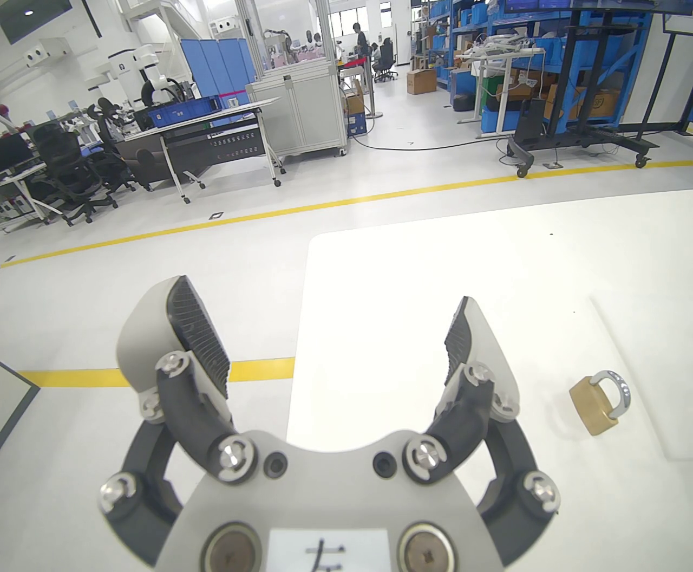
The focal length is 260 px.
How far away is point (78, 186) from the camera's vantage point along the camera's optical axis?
2621 mm

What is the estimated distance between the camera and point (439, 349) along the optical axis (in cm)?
30.8

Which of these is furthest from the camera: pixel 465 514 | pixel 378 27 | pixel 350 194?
pixel 378 27

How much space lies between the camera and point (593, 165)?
1.897 metres

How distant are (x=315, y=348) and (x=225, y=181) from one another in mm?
2899

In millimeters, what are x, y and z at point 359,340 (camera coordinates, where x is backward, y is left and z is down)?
(-336, -31, 70)

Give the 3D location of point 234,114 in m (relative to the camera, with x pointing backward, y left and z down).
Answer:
(-2.048, 0.829, -1.396)

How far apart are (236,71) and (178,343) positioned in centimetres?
428.6

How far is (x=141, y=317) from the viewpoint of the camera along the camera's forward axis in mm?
88

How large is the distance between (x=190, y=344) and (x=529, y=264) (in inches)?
17.35

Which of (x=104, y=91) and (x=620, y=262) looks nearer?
(x=620, y=262)

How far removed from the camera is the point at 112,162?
289.9 cm

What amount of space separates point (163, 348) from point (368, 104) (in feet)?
14.840

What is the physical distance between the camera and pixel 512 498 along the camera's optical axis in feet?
0.205

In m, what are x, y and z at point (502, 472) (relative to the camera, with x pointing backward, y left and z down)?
(-0.071, -0.048, 0.054)

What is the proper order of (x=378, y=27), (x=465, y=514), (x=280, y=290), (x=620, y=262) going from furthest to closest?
(x=378, y=27) > (x=280, y=290) > (x=620, y=262) > (x=465, y=514)

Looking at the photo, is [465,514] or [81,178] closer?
[465,514]

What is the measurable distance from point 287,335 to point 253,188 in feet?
5.944

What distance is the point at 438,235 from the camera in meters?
0.453

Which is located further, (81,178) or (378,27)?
(378,27)

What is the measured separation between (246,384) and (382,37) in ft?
21.759

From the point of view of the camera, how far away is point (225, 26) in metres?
3.365

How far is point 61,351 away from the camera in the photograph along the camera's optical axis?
1.354 meters
